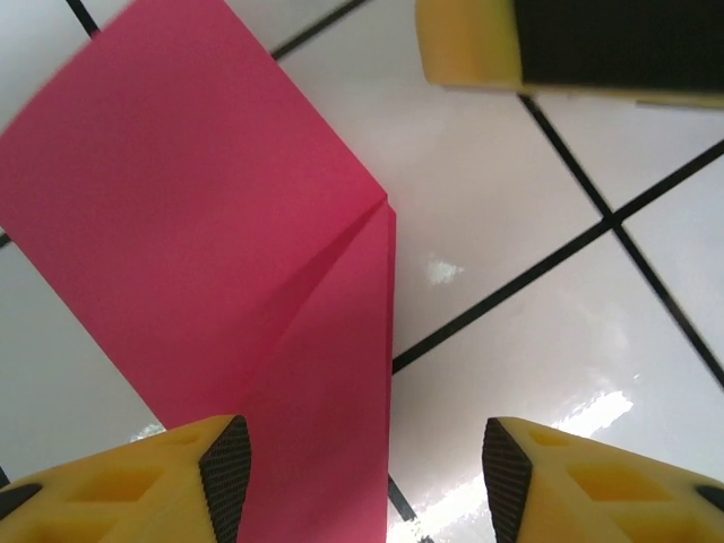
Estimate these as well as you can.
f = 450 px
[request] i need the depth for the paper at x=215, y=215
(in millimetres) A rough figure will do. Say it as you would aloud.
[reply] one hundred thirty-seven millimetres
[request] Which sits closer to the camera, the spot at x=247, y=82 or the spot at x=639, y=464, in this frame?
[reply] the spot at x=639, y=464
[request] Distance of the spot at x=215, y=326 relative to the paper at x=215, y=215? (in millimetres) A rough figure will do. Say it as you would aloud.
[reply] thirty-four millimetres
